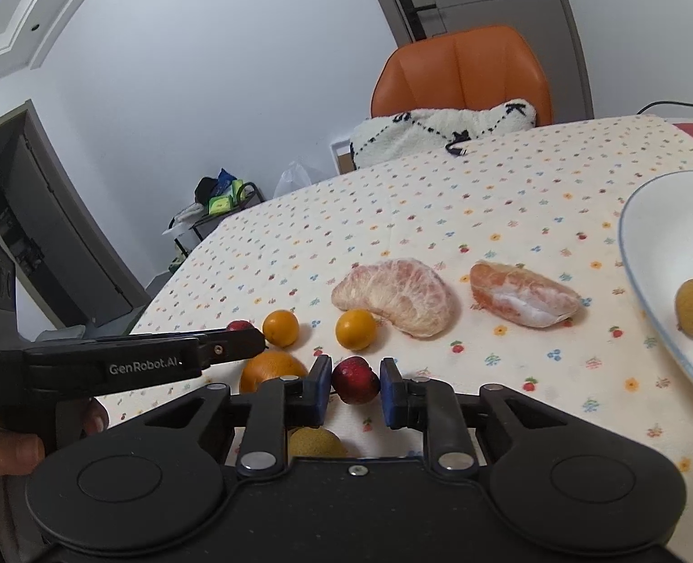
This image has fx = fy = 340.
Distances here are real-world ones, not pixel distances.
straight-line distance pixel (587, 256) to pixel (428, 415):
0.17m.
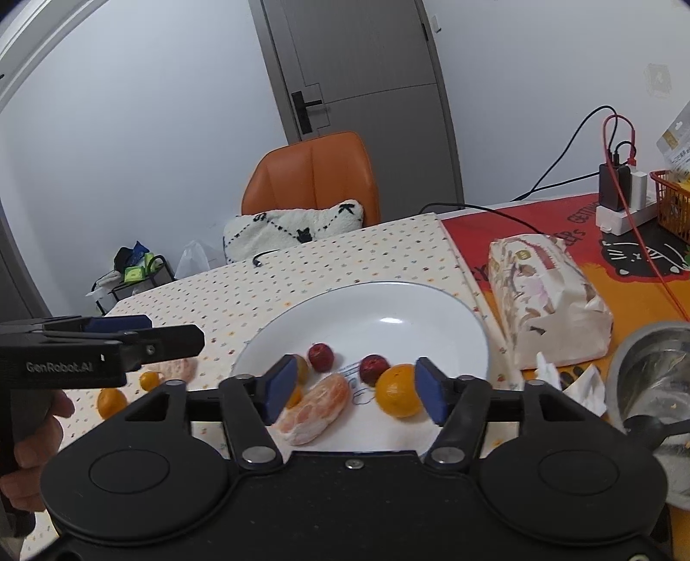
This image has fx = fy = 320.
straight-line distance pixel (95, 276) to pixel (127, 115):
1.22m.
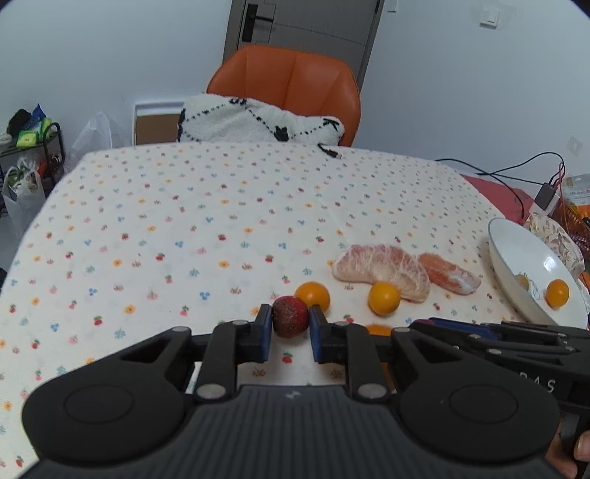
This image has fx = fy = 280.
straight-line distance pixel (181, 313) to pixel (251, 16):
1.56m.
